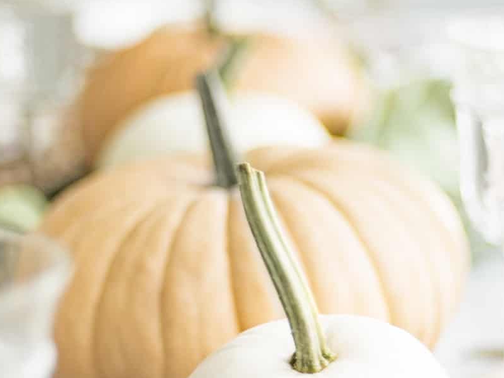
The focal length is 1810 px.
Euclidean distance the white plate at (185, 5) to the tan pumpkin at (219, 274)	935 millimetres.
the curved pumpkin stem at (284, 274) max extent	79 millimetres.
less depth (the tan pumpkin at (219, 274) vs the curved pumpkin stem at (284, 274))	The curved pumpkin stem.
